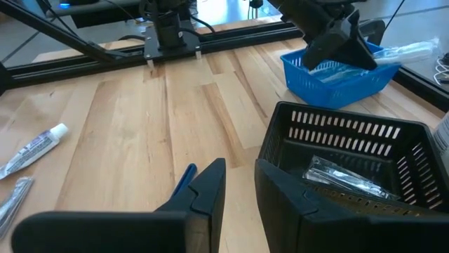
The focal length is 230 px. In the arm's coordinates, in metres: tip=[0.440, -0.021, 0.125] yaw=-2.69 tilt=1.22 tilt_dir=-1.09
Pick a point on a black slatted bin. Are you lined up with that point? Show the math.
Black slatted bin: pixel (382, 147)
Where the gripper would land if lowered straight down: below the image
Offset right in the image ≈ 0.165 m
Offset up in the image ≈ 0.114 m
Image right, in the arm's axes = (cos(yaw), sin(yaw)) = (cos(-2.69), sin(-2.69)) = (-0.900, -0.436)
Image up, in the arm's axes = (-sin(yaw), cos(yaw)) = (0.436, -0.900)
Move = offset right * image right + offset up * image up = 0.165 * (-0.900, -0.436) + 0.114 * (0.436, -0.900) = (-0.099, -0.175) m
Target = tip + move = (0.440, -0.021) + (-0.099, -0.175) = (0.341, -0.196) m
Length of the move = sqrt((-0.099)^2 + (-0.175)^2) = 0.201 m
Lined up (within 0.02 m)? 0.201 >= 0.02, so no
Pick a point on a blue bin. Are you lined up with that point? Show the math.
Blue bin: pixel (331, 95)
Where the gripper would land if lowered straight down: below the image
Offset right in the image ≈ 0.133 m
Offset up in the image ≈ 0.199 m
Image right, in the arm's axes = (cos(yaw), sin(yaw)) = (cos(-2.69), sin(-2.69)) = (-0.900, -0.436)
Image up, in the arm's axes = (-sin(yaw), cos(yaw)) = (0.436, -0.900)
Move = offset right * image right + offset up * image up = 0.133 * (-0.900, -0.436) + 0.199 * (0.436, -0.900) = (-0.033, -0.237) m
Target = tip + move = (0.440, -0.021) + (-0.033, -0.237) = (0.407, -0.258) m
Length of the move = sqrt((-0.033)^2 + (-0.237)^2) = 0.239 m
Lined up (within 0.02 m)? 0.239 >= 0.02, so no
